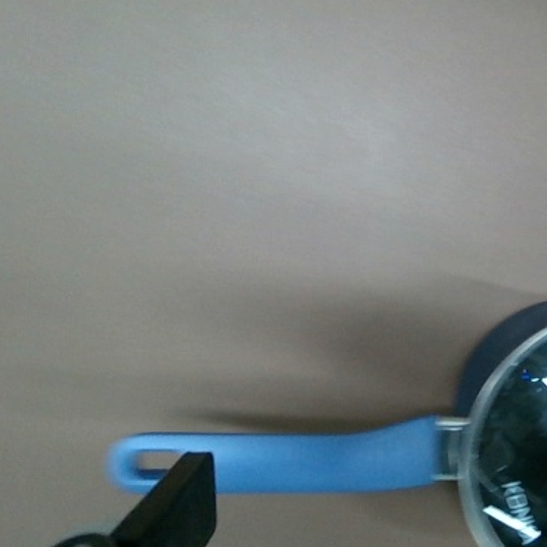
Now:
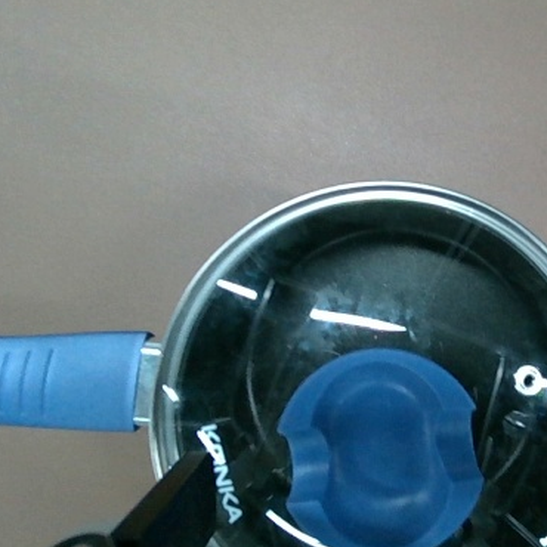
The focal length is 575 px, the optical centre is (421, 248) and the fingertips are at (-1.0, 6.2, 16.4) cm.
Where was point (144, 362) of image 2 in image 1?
[442, 436]
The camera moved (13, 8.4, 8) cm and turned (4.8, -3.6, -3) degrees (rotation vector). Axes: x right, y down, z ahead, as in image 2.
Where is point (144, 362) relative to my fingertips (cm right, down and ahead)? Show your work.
Same point in image 1: (442, 436)
Lens distortion: small
Without the rotation = (442, 436) rotated by (-4.8, 3.6, 3) degrees = (468, 494)
Shift in x = 468 − 144 = 324 px
Pixels from centre = 468 − 421 = 47 px
Depth = (focal length × move right − pixels from centre × move ahead) ÷ shift = (575 × 13 − 47 × 8) ÷ 324 = (7475 − 376) ÷ 324 = 7099 ÷ 324 = 21.9 cm
Right of the camera ≈ -10.7 cm
Down from the camera ≈ 4.4 cm
Offset = (right, down, depth) − fingertips = (-10.7, 4.4, 21.9) − (-1.0, 6.2, 16.4) = (-9.7, -1.8, 5.5) cm
Would closing now pinch that exact spot? no
